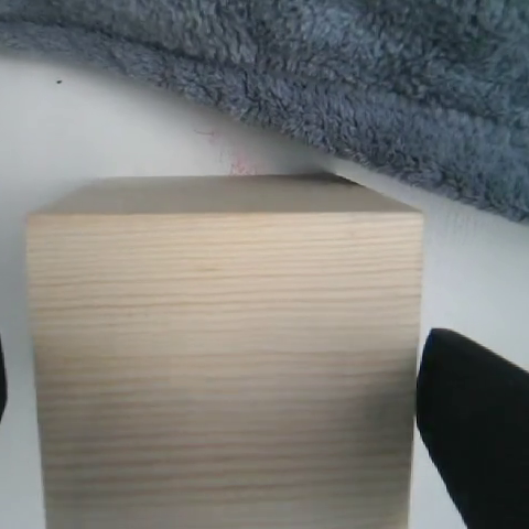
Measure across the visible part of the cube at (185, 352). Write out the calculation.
True size ≈ 7.4 cm
Edges: (34, 352), (414, 352)
Size in pixels = 414 − 34 = 380 px
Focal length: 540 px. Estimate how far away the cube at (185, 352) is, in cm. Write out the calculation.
Distance = focal length × true size ÷ size in pixels = 540 × 7.4 ÷ 380 = 10.5 cm
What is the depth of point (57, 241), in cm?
10.4
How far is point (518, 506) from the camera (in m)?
0.086
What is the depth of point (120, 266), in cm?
10.5
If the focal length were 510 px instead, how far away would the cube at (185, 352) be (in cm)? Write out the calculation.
Distance = focal length × true size ÷ size in pixels = 510 × 7.4 ÷ 380 = 9.9 cm
